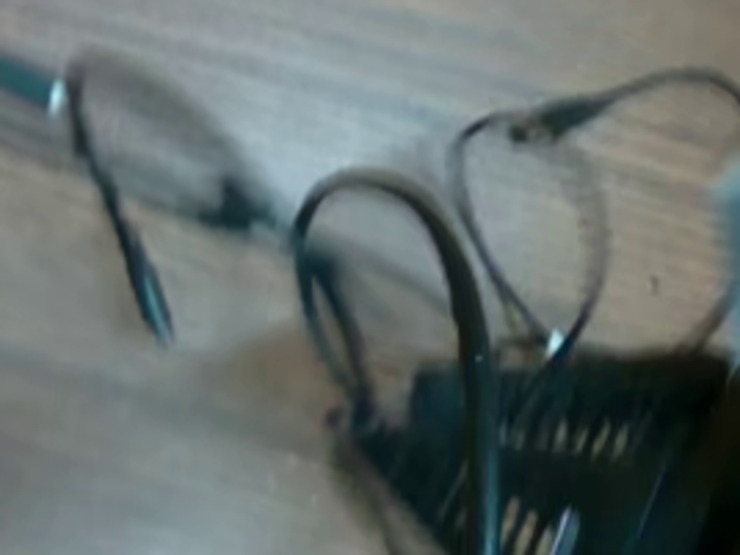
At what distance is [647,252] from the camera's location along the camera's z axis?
411mm

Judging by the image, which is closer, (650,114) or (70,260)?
(70,260)

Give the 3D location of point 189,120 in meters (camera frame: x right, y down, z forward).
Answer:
(-0.067, -0.060, 0.360)

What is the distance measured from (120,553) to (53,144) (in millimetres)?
155

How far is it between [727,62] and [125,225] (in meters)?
0.285

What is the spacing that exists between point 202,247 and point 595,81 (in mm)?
188

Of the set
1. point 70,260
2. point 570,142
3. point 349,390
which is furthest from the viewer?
point 570,142

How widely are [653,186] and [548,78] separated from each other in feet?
0.234

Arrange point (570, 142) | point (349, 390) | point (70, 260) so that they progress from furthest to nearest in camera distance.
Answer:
point (570, 142) → point (349, 390) → point (70, 260)

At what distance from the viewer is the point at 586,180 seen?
0.403m

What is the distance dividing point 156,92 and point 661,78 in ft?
0.735

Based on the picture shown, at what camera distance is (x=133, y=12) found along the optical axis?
1.165 ft

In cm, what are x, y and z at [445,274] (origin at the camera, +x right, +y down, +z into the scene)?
(3.2, -0.1, 37.1)

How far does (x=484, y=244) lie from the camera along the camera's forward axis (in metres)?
0.391

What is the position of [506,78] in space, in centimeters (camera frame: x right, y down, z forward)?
(6.1, -8.6, 39.3)

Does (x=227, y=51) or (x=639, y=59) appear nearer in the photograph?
(x=227, y=51)

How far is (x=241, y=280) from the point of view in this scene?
0.365 metres

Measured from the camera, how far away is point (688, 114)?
416 millimetres

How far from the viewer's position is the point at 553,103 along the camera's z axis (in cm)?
39.9

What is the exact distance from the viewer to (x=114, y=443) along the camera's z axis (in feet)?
1.159

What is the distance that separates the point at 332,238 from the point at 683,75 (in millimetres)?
186

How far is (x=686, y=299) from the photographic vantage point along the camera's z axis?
1.366 ft

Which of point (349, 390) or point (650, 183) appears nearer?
point (349, 390)
